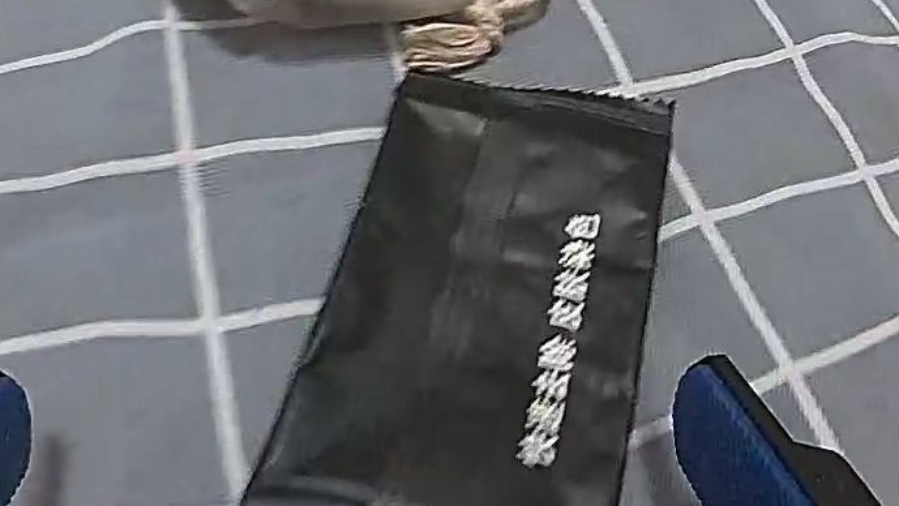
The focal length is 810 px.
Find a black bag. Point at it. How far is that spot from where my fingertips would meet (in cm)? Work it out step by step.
Where the fingertips would meet: pixel (346, 368), depth ≈ 13.1 cm
Black bag: pixel (431, 500), depth ≈ 11.9 cm
Ahead = object depth - fingertip depth = 11.9 - 13.1 = -1.2 cm
Right of the fingertips ≈ 1.3 cm
Down from the fingertips ≈ 1.9 cm
Distance = sqrt(ahead^2 + right^2 + down^2) = sqrt((-1.2)^2 + 1.3^2 + 1.9^2) = 2.6 cm
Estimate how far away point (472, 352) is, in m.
0.14
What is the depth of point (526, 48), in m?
0.18
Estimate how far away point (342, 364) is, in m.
0.13
